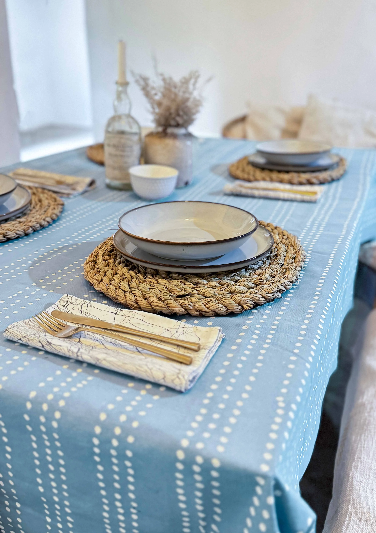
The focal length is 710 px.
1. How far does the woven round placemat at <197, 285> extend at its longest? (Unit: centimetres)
Roughly 32.0 centimetres
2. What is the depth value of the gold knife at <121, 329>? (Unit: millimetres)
Roughly 976 millimetres
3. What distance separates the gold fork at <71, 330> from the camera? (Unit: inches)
Roughly 38.6 inches
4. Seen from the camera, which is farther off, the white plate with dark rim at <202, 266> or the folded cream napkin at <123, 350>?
The white plate with dark rim
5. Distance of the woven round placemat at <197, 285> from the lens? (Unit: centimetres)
Roughly 109.8 centimetres
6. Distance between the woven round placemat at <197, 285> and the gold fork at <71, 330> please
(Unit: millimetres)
Roughly 220 millimetres
